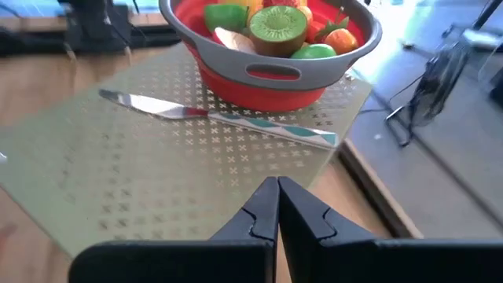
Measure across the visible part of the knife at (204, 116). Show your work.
Actual size ≈ 22.6 cm
Edge pixels: (102, 97), (338, 142)
Size in pixels = sqrt((338 - 102)^2 + (142 - 97)^2) = 240 px
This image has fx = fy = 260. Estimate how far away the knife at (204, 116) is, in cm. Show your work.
Distance from the camera = focal length * actual size / size in pixels = 260 * 22.6 / 240 = 24.5 cm
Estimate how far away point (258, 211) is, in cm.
7.2
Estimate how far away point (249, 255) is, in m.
0.03
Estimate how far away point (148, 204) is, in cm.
17.8
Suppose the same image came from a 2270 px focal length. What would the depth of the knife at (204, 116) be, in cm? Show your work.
Distance from the camera = focal length * actual size / size in pixels = 2270 * 22.6 / 240 = 213.8 cm
